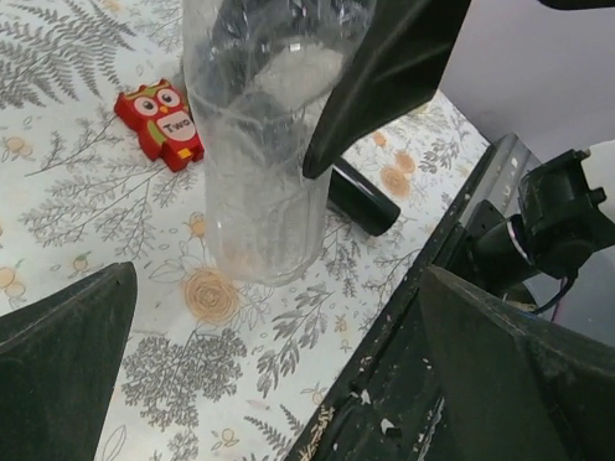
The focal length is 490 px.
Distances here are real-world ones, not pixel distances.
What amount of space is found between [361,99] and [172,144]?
22.8cm

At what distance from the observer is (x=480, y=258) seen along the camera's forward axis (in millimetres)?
503

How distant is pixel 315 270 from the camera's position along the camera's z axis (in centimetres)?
39.9

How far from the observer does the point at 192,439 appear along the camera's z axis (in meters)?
0.287

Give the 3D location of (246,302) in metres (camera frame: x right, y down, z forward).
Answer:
(-0.044, 0.052, 0.351)

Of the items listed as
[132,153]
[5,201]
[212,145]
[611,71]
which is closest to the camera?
[212,145]

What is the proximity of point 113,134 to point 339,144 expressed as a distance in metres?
0.247

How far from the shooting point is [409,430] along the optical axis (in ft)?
1.251

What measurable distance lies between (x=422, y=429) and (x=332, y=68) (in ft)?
1.075

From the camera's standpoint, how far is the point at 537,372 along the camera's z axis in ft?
0.278

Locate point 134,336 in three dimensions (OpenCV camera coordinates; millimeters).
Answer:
(-106, 65, 294)

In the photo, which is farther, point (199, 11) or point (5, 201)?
point (5, 201)

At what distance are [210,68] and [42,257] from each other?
20.9 centimetres

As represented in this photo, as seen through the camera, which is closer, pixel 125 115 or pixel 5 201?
pixel 5 201

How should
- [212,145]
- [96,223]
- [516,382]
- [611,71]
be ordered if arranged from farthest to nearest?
[611,71] → [96,223] → [212,145] → [516,382]

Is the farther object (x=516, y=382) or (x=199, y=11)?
(x=199, y=11)

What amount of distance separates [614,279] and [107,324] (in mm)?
747

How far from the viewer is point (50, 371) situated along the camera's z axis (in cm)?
9.4

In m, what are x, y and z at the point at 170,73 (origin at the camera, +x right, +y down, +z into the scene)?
(-0.120, -0.137, 0.415)

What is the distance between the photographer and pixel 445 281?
0.132 meters

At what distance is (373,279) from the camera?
0.432 metres

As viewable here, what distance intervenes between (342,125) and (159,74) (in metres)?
0.299

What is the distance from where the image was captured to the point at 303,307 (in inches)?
14.79
